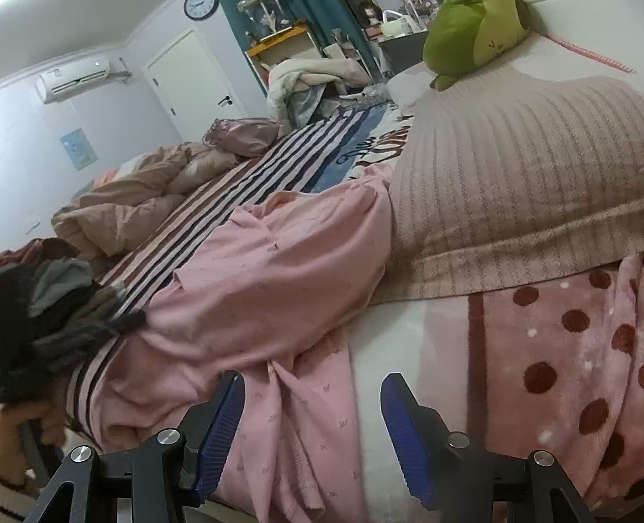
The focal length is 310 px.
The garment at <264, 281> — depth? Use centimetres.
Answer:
The garment at <264, 281> sits 21.1 cm from the camera.
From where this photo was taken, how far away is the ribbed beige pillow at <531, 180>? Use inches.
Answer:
Along the camera's viewing axis, the ribbed beige pillow at <531, 180> is 6.7 in out.
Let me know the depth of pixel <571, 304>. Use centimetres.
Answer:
The distance between the lens and pixel <571, 304> is 14.3 cm.
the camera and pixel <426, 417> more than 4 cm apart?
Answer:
Yep.
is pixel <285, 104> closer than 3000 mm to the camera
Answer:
Yep.
